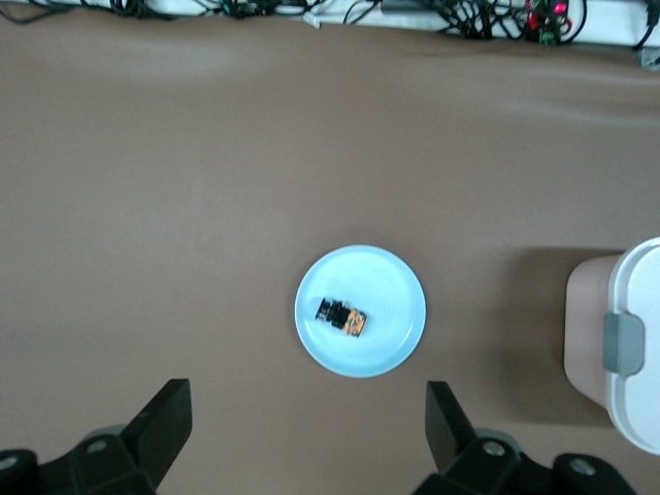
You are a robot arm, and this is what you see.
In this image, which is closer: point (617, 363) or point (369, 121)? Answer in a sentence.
Point (617, 363) is closer to the camera.
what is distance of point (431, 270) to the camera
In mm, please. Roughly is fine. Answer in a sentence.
Its depth is about 586 mm.
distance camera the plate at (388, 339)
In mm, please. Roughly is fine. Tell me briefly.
Estimated at 578 mm.
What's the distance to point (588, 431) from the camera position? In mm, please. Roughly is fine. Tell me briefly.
Approximately 578 mm.
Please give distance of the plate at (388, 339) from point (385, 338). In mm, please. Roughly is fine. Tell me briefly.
About 5 mm, straight-line.
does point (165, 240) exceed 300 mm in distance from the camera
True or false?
True
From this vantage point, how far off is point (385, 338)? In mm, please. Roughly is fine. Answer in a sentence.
Its depth is about 579 mm.
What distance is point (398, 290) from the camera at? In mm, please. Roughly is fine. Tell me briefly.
Around 579 mm.
